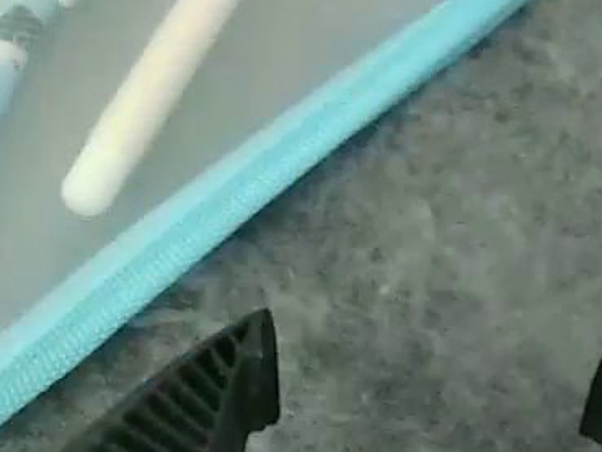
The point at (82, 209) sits 170mm from the camera.
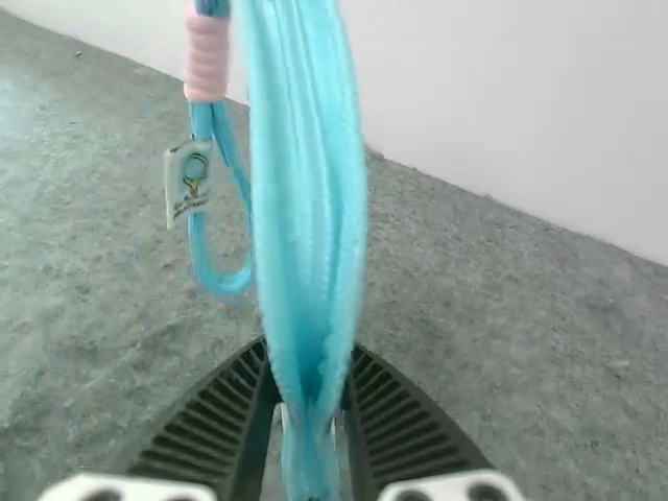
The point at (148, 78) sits 454mm from the camera.
